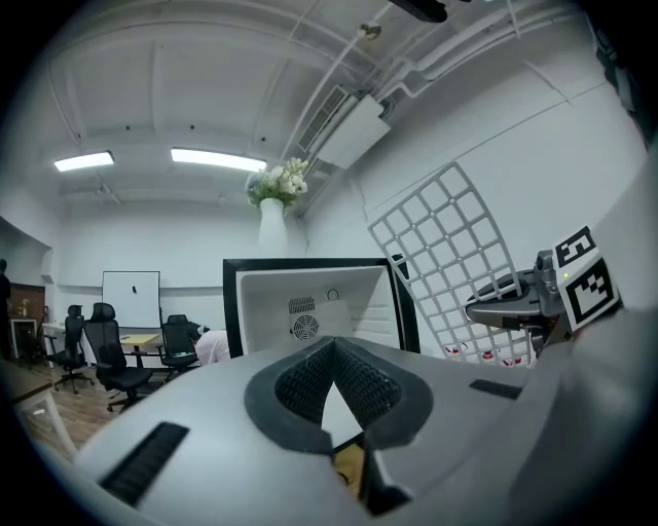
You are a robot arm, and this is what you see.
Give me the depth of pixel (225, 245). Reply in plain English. About 8.5 feet from the camera.
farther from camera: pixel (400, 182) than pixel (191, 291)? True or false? false
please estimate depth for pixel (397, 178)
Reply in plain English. About 5.6 feet from the camera.
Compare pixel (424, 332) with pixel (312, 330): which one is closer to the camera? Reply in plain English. Pretty sure it's pixel (312, 330).
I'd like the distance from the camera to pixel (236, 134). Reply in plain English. About 5.4 feet from the camera.
